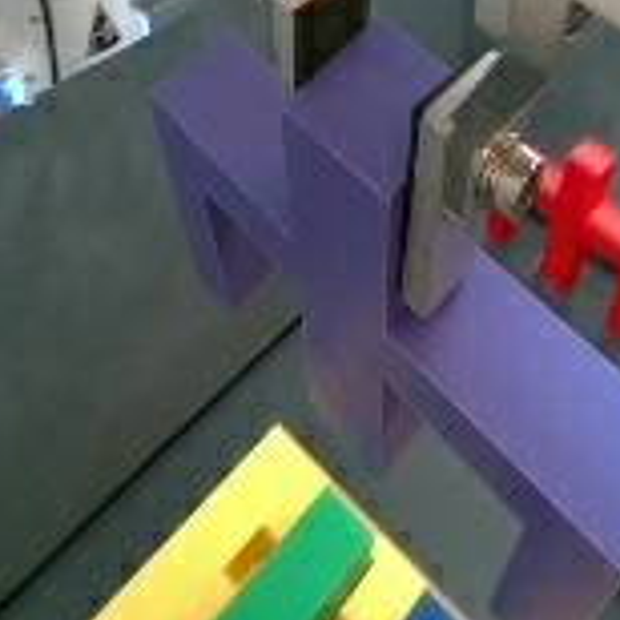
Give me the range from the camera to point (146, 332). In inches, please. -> Roughly 18.6 inches
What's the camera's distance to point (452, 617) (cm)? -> Roughly 32.8 centimetres
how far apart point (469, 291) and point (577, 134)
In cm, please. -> Roughly 54.0 centimetres
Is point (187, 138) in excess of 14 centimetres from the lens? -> Yes
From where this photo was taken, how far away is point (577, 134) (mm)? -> Roughly 623 millimetres
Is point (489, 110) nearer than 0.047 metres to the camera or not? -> No
